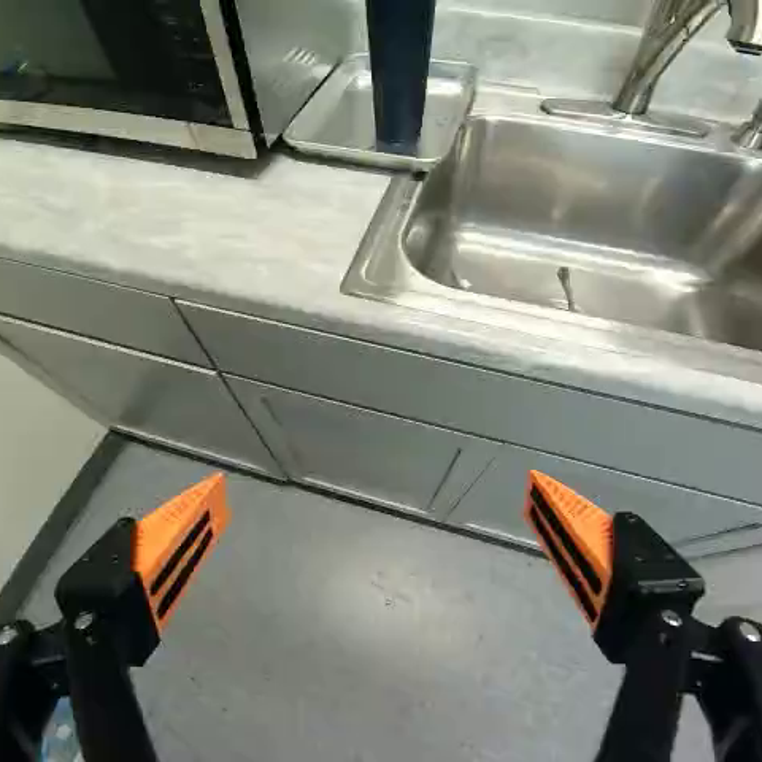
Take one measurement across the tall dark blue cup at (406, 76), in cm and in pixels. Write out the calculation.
Real size ≈ 7.1 cm
Edges: (373, 76), (426, 76)
Size in the image = 426 - 373 = 53 px
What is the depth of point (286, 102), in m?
0.522
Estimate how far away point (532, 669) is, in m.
0.967
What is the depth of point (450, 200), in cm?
70.9
